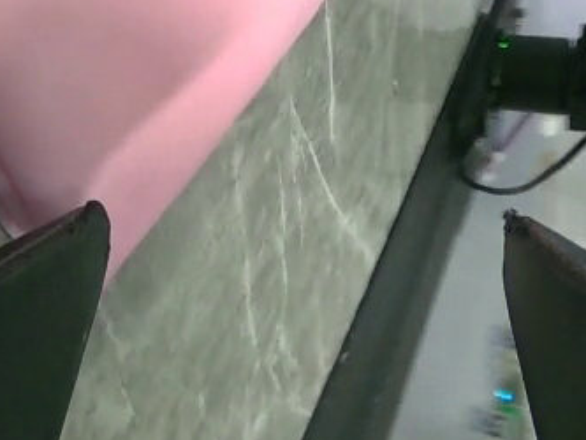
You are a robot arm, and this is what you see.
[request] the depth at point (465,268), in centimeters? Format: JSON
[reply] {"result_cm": 60.8}
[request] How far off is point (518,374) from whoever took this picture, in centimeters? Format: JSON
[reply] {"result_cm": 96.9}
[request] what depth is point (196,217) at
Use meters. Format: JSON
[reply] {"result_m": 0.230}
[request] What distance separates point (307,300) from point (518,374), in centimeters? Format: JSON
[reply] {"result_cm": 74.0}
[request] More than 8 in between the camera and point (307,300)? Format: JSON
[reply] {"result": true}
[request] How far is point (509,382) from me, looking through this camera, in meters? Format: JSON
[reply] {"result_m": 0.968}
